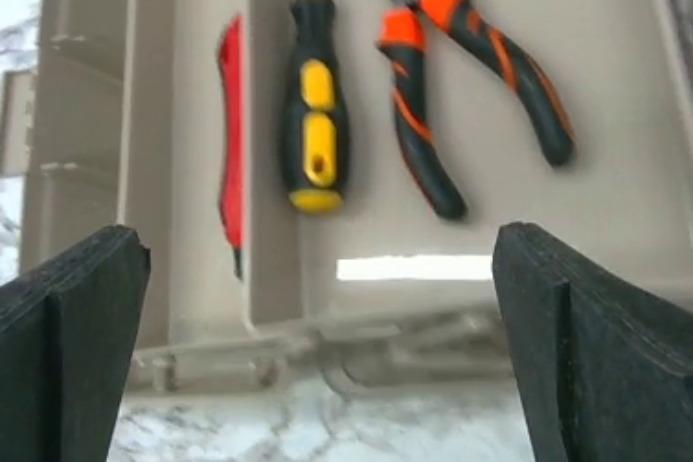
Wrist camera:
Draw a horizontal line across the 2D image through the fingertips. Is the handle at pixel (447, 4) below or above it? above
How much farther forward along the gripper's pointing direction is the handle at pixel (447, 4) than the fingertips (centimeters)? around 15.7 cm
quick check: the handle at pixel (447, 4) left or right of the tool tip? right
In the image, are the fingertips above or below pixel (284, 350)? above
